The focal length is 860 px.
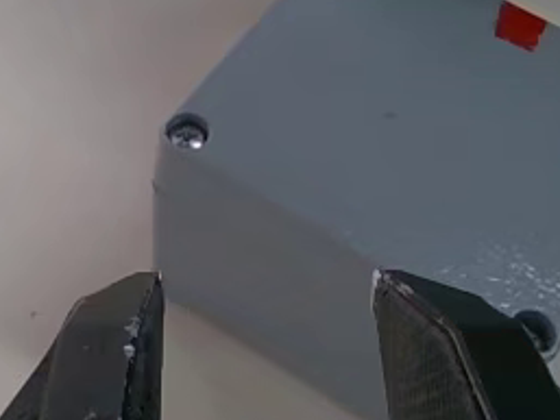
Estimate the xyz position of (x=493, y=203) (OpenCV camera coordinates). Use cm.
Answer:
(3.7, -0.1, 15.4)

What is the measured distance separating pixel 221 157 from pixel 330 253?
25mm

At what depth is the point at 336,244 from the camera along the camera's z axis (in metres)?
0.146

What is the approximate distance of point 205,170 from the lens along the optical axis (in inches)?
5.86

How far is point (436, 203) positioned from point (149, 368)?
85 mm

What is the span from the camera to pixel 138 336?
0.077m

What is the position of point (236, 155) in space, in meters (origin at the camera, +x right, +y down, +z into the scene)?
(-0.008, -0.009, 0.150)

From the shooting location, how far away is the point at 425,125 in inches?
6.32

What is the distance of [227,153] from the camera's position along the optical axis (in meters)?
0.150

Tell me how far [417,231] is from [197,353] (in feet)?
0.212

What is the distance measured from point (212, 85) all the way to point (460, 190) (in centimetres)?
4.8

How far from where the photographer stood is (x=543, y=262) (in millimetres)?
149

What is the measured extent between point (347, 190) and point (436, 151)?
1.9cm

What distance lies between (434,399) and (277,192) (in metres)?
0.071

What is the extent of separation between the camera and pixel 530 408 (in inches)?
2.79

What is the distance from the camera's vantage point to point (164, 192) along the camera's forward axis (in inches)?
6.32

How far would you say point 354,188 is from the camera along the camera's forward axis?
151 mm

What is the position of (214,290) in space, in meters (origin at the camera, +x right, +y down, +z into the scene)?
(-0.014, 0.017, 0.179)
